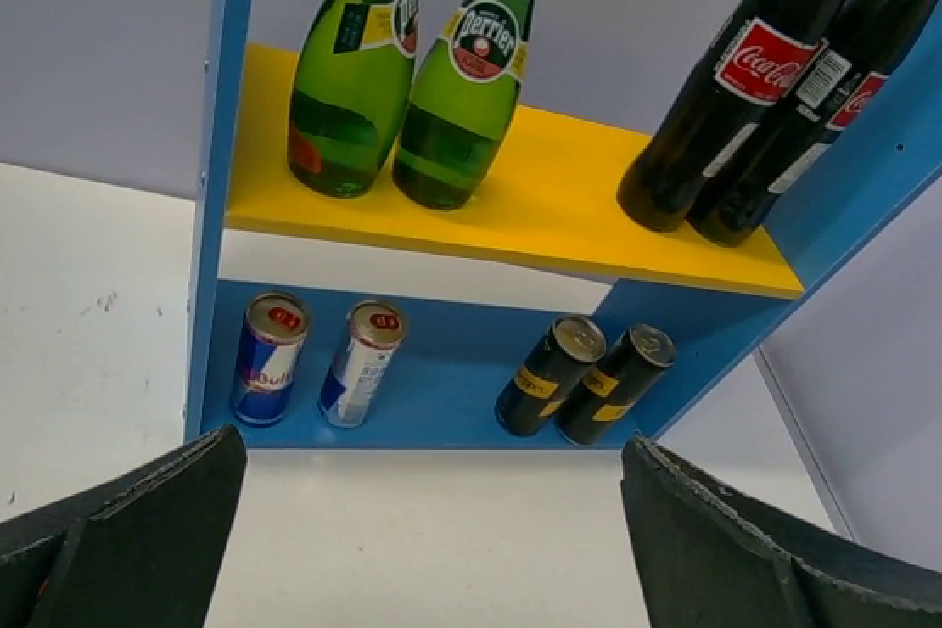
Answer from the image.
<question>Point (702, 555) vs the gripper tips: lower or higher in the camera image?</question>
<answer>Lower.</answer>
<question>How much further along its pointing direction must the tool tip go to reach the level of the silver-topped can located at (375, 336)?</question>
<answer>290 mm.</answer>
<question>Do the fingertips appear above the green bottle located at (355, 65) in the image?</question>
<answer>No.</answer>
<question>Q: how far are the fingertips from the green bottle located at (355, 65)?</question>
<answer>287 mm.</answer>
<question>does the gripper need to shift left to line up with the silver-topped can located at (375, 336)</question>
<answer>Yes.</answer>
